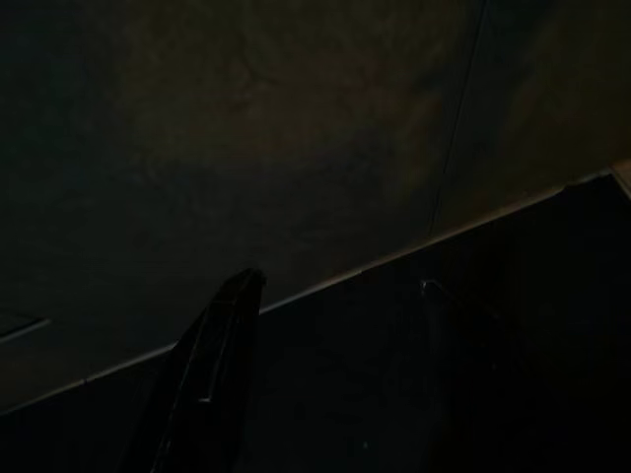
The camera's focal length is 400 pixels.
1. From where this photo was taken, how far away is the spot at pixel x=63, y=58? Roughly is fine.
21 centimetres
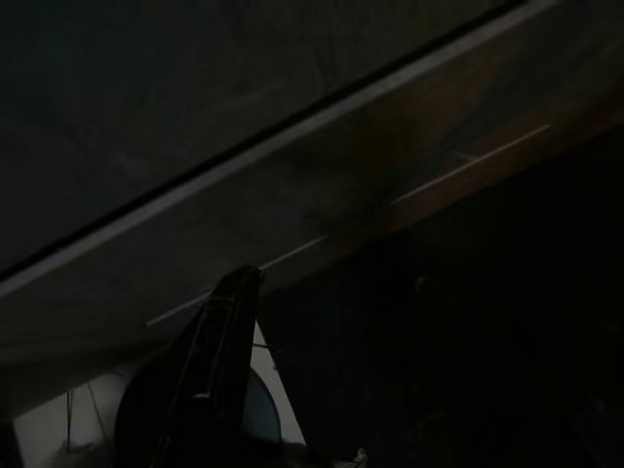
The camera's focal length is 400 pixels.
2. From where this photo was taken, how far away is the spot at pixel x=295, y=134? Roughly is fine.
17 centimetres
